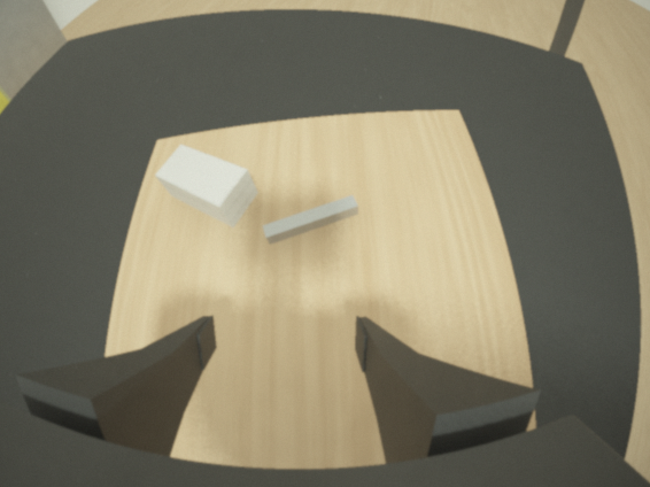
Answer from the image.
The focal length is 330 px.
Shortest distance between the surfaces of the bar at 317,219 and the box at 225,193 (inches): 0.9
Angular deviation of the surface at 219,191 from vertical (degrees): 89
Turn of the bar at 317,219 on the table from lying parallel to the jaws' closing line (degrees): 17
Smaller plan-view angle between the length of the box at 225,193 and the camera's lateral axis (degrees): 28
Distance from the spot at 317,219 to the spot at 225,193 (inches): 2.3
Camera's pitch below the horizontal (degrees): 64
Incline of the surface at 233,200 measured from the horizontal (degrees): 90
